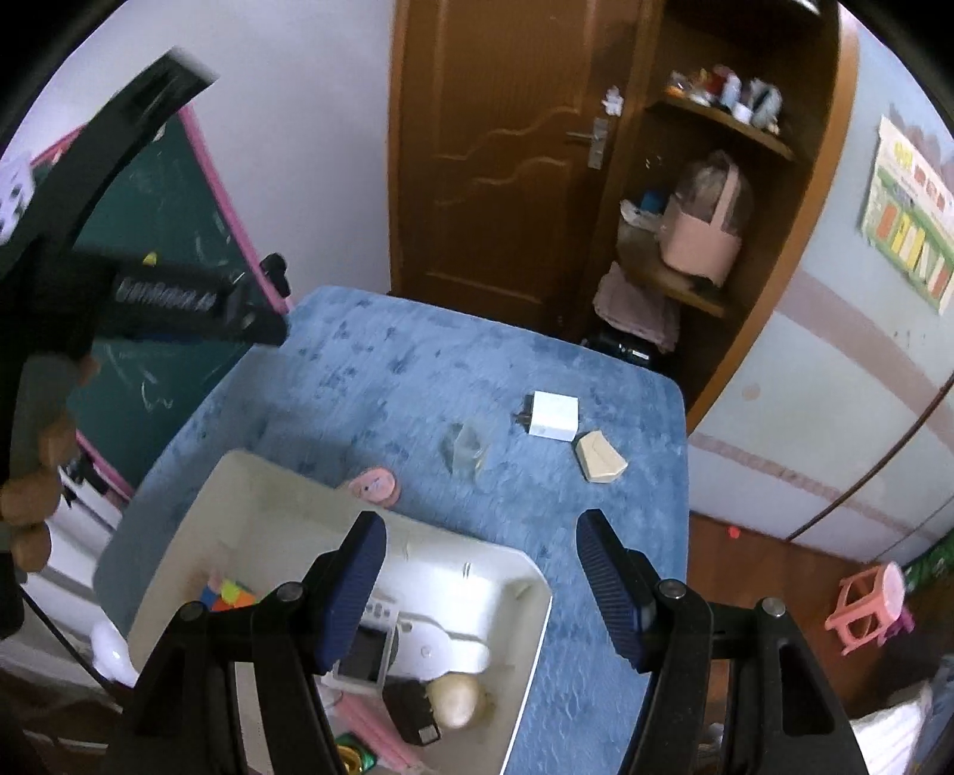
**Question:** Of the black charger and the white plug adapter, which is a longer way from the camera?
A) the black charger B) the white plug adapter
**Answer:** B

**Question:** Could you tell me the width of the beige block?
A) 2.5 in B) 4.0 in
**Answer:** A

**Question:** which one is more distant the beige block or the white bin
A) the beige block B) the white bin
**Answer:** A

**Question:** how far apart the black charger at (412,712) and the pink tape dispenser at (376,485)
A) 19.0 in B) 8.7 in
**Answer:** B

